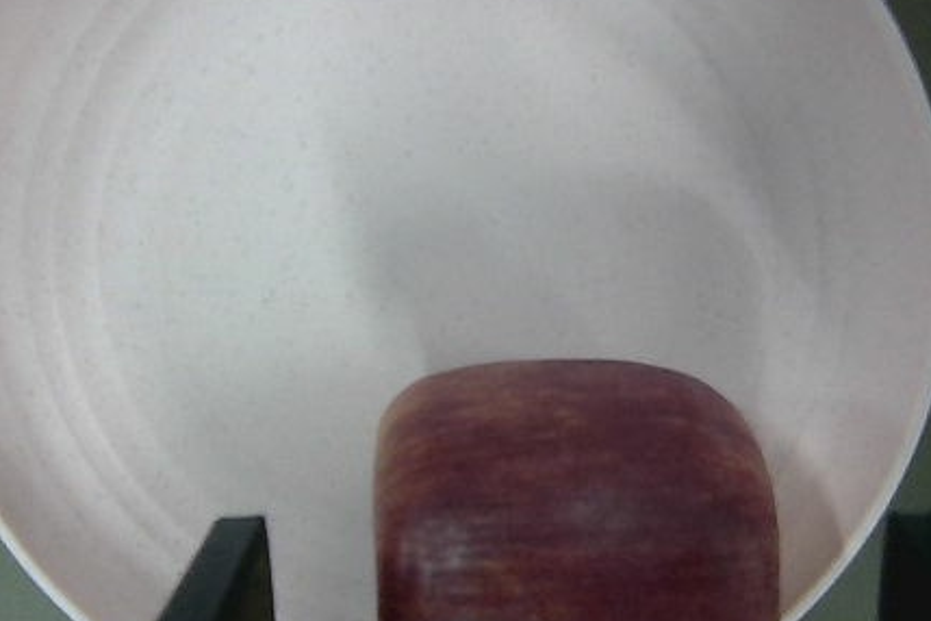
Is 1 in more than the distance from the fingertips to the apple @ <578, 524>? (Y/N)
Y
